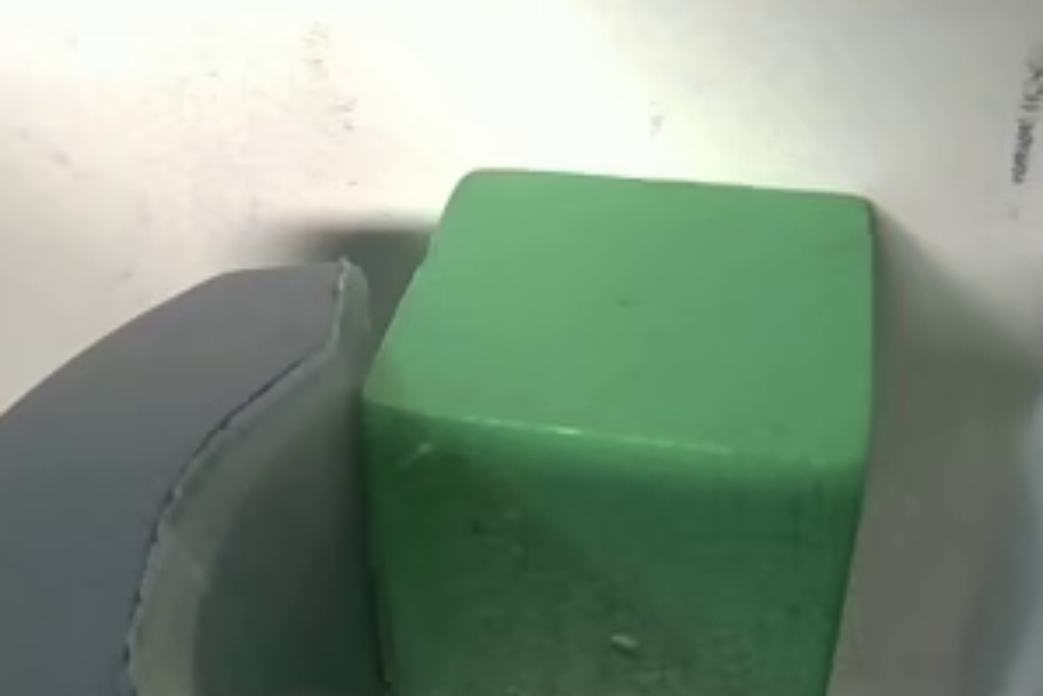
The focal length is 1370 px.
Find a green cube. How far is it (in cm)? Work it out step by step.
Position in the image: (635, 466)
Edge pixels: (370, 448), (861, 499)
Size in the image = √((861 − 370)² + (499 − 448)²) = 494 px
Real size ≈ 3.8 cm
Depth = focal length × real size / size in the image = 1370 × 3.8 / 494 = 10.5 cm
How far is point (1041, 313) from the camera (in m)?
0.13
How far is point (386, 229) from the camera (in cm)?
14.6
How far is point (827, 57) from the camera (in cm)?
12.1
